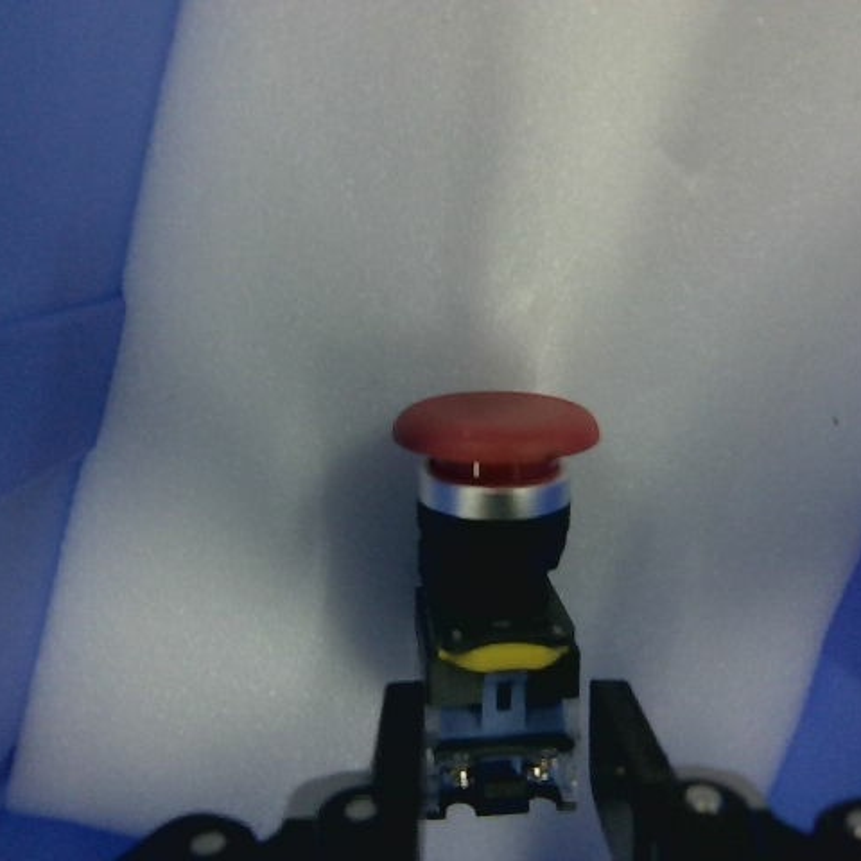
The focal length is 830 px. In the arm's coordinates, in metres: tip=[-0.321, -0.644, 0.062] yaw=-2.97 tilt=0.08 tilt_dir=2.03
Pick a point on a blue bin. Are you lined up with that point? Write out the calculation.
Blue bin: pixel (13, 108)
Spot straight below the gripper: (508, 736)
Offset right in the image ~ -0.072 m
Offset up in the image ~ 0.112 m
Image right, in the arm's axes = (cos(yaw), sin(yaw)) = (cos(-2.97), sin(-2.97)) = (-0.985, -0.171)
Image up, in the arm's axes = (-sin(yaw), cos(yaw)) = (0.171, -0.985)
Move = offset right * image right + offset up * image up = -0.072 * (-0.985, -0.171) + 0.112 * (0.171, -0.985) = (0.090, -0.098) m
Target = tip + move = (-0.321, -0.644) + (0.090, -0.098) = (-0.231, -0.742) m
Distance to move = sqrt(0.090**2 + (-0.098)**2) = 0.133 m
Lined up (within 0.02 m)? 0.133 >= 0.02, so no
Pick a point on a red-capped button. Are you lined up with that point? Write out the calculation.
Red-capped button: pixel (479, 438)
Spot straight below the gripper: (508, 736)
Offset right in the image ~ -0.005 m
Offset up in the image ~ 0.060 m
Image right, in the arm's axes = (cos(yaw), sin(yaw)) = (cos(-2.97), sin(-2.97)) = (-0.985, -0.171)
Image up, in the arm's axes = (-sin(yaw), cos(yaw)) = (0.171, -0.985)
Move = offset right * image right + offset up * image up = -0.005 * (-0.985, -0.171) + 0.060 * (0.171, -0.985) = (0.015, -0.058) m
Target = tip + move = (-0.321, -0.644) + (0.015, -0.058) = (-0.306, -0.702) m
Distance to move = sqrt(0.015**2 + (-0.058)**2) = 0.060 m
Lined up (within 0.02 m)? 0.060 >= 0.02, so no
